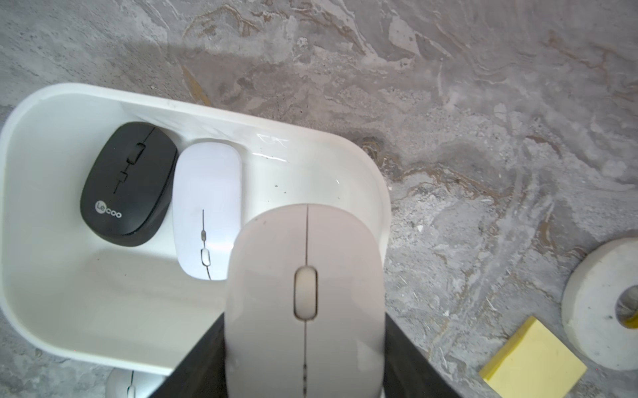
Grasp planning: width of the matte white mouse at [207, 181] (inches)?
2.2 inches
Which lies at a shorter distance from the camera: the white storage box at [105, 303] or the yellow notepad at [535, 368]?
the white storage box
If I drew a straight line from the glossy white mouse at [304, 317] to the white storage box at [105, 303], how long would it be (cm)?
19.9 centimeters
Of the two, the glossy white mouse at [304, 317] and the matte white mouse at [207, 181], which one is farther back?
the matte white mouse
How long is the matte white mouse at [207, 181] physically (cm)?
11.2 centimeters
